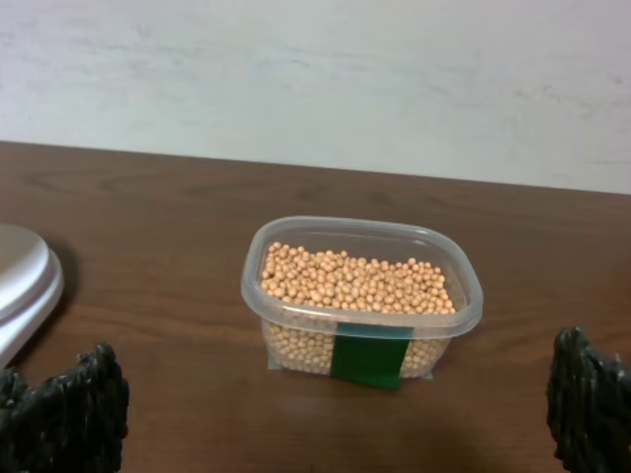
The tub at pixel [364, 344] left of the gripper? nope
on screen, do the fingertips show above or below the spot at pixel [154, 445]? above
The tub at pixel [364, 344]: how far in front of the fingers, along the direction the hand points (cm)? 14
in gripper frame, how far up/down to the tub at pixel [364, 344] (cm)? down: 10
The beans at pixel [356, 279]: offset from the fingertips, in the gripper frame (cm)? right: 2 / down: 9 / forward: 19
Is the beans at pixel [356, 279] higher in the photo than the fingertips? yep
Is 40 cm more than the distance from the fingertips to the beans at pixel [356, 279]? yep
